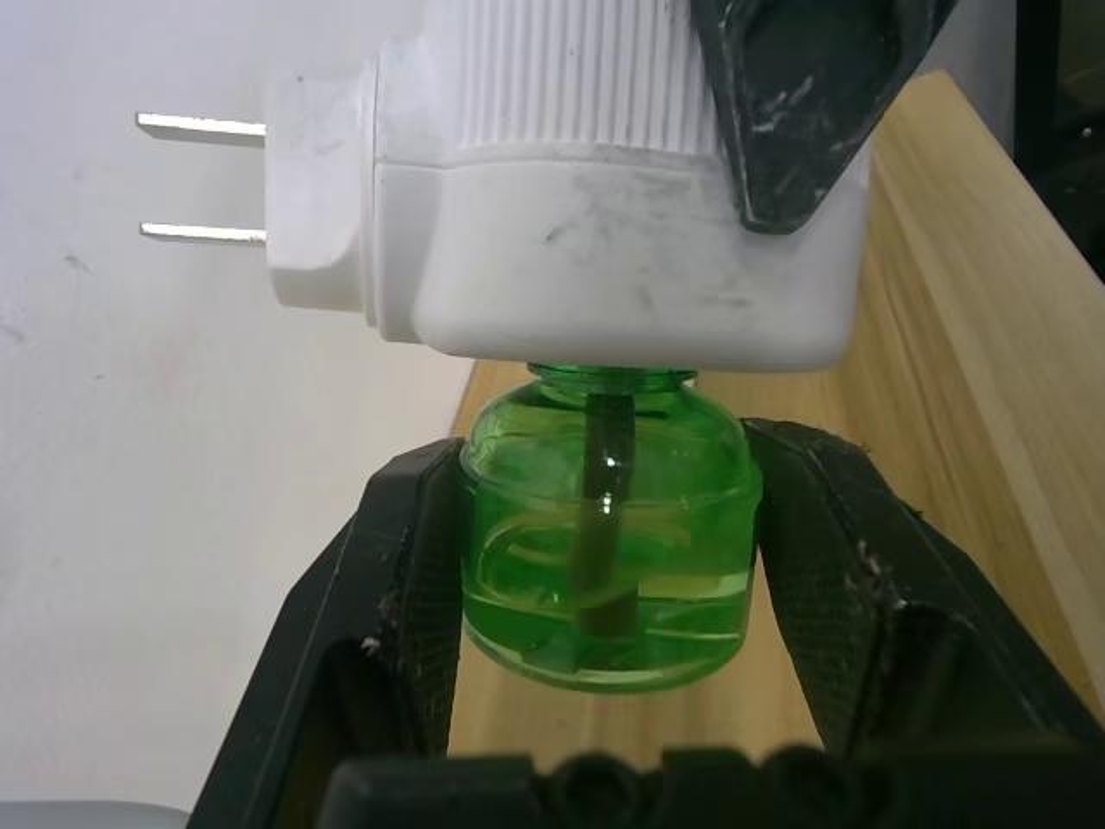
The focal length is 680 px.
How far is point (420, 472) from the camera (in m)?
0.088
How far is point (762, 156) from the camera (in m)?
0.062
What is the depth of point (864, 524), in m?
0.069
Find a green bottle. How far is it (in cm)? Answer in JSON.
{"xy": [615, 484], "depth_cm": 8.4}
